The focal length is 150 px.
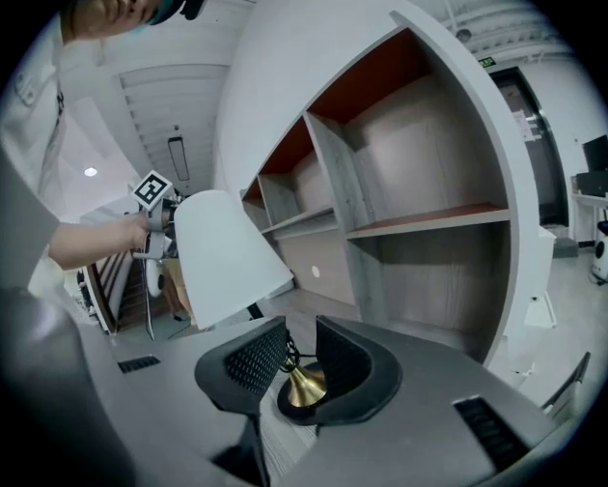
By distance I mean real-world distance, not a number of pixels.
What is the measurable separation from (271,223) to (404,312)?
1.651 ft

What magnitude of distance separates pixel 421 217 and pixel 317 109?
293 mm

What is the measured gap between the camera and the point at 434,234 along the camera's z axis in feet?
0.781

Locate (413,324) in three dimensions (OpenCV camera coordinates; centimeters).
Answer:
(28.6, 21.1, 30.0)

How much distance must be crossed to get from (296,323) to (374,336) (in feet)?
1.533

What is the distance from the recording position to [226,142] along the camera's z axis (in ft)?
4.040

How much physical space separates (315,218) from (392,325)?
405 mm

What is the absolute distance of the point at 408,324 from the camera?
309mm

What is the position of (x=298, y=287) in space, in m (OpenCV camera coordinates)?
(-0.029, 0.238, 0.771)

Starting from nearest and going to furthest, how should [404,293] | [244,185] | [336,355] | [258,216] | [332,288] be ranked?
[336,355] → [404,293] → [332,288] → [258,216] → [244,185]

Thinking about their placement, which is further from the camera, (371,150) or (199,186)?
(199,186)

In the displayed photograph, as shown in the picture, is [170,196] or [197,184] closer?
[170,196]

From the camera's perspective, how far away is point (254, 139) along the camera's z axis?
740mm

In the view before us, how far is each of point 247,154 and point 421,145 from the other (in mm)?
992

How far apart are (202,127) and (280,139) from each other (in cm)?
232.5

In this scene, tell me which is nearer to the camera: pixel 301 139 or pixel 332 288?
pixel 301 139

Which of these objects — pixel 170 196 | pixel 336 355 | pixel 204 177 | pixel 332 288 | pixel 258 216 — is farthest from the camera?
pixel 204 177

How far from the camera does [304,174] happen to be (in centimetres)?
49.8

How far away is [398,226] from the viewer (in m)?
0.184

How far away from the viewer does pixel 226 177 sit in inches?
59.69

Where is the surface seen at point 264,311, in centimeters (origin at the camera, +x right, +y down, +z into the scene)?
(-17.2, 30.0, 59.8)

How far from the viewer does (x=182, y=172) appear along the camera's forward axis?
185.8cm

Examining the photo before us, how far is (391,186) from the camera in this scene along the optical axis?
0.934 feet
